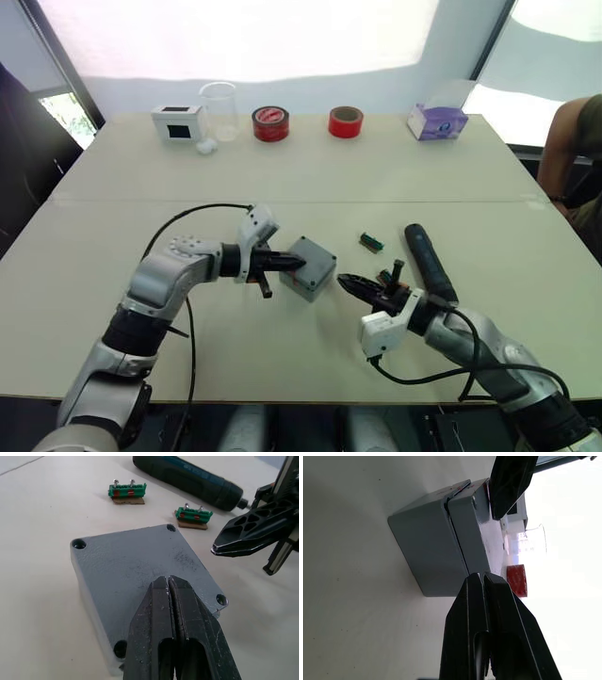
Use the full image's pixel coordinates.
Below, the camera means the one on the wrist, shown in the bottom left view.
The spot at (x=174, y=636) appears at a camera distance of 5.9 centimetres.
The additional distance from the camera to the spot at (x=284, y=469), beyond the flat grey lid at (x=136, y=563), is 3.0 centimetres.
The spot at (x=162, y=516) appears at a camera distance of 25.0 centimetres.
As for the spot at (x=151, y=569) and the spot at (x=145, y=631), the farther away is the spot at (x=151, y=569).
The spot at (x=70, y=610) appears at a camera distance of 14.4 centimetres.
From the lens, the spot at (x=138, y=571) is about 11.4 centimetres away.
